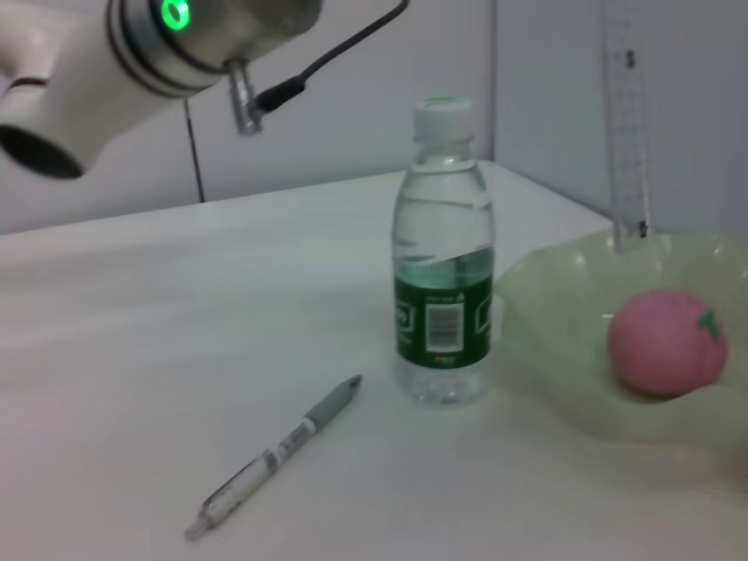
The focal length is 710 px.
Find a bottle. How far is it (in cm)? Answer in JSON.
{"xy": [442, 228], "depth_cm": 38.5}
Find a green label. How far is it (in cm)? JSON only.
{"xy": [442, 324], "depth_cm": 40.2}
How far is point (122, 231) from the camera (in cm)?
72.3
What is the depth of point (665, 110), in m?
0.608
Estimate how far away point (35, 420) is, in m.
0.439
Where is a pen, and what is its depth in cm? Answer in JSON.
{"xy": [237, 490], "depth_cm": 36.3}
